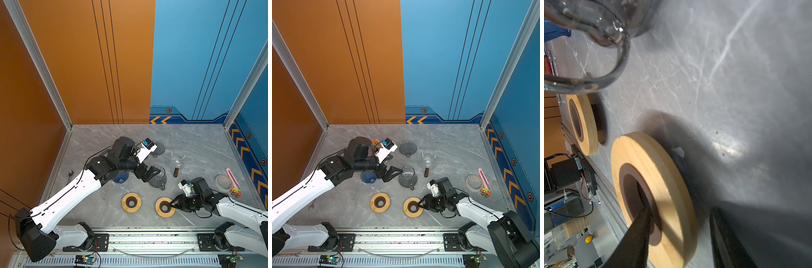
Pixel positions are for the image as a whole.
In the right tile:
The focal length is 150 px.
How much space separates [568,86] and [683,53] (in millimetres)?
60

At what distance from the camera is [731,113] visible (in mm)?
73

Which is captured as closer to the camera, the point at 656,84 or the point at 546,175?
the point at 656,84

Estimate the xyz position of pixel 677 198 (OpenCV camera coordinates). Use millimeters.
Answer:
(0, 33, 83)

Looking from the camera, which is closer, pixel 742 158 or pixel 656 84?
pixel 742 158

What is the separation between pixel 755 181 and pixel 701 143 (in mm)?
35

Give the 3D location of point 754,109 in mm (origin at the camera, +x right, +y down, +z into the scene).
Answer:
(34, -10, 65)

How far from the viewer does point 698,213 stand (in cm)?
11.0

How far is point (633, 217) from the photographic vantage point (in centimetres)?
13.3

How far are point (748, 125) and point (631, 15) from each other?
0.083 metres

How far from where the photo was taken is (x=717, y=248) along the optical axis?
0.268 feet

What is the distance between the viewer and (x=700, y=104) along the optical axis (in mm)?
86

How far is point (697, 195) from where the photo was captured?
10.7cm

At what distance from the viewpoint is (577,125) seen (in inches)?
9.31

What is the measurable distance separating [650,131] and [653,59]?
5.5 centimetres

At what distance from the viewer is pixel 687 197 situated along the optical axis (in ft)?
0.282

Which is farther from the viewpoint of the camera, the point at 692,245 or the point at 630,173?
the point at 630,173
